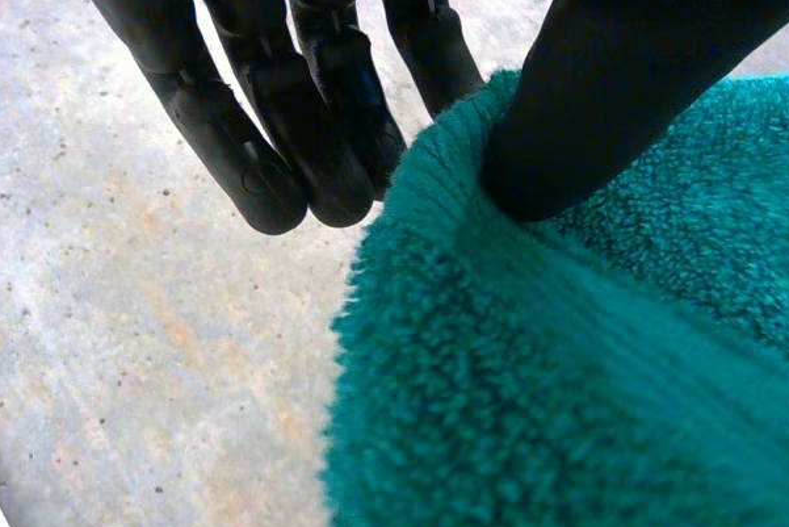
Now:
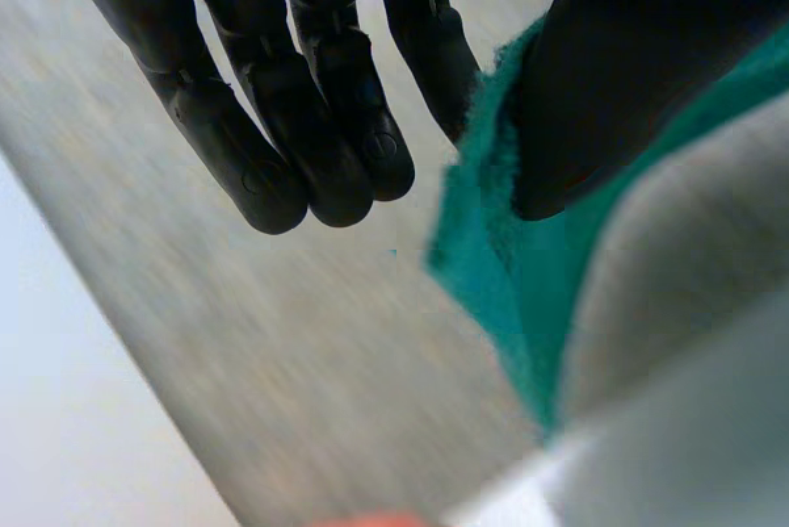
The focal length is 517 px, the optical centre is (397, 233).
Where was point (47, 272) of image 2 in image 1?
out of view
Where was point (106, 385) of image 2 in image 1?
out of view
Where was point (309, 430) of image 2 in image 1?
out of view
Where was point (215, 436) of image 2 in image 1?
out of view
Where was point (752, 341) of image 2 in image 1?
out of view
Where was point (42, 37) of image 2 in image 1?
[48, 362]
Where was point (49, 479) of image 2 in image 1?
out of view
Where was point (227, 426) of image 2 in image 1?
out of view
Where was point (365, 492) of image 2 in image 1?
out of view
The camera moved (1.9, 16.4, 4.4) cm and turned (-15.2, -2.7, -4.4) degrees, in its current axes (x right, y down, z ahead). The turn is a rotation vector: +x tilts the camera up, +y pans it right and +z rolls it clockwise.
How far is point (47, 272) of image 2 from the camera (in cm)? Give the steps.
Same point in image 1: out of view, so can't triangulate
Estimated depth: about 51.6 cm
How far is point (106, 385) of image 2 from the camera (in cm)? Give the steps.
Same point in image 1: out of view, so can't triangulate
Estimated depth: about 51.2 cm
